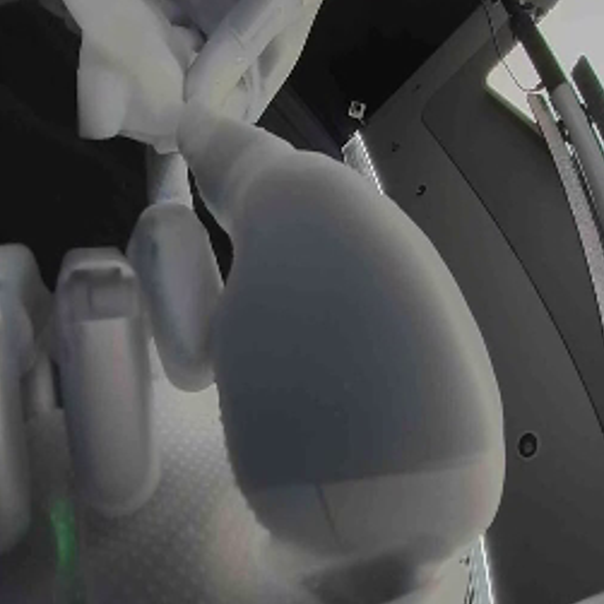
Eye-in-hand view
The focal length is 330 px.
Point <128, 215> closer than point <504, 160>? Yes or no?
Yes

Does point <456, 147> lie beyond 20 ft of the camera? Yes or no?
No

I want to know how far point <456, 147> is from point <472, 200>.
1.3 ft

Calculate the distance from point <128, 215> to point <504, 253>.
6.1 ft

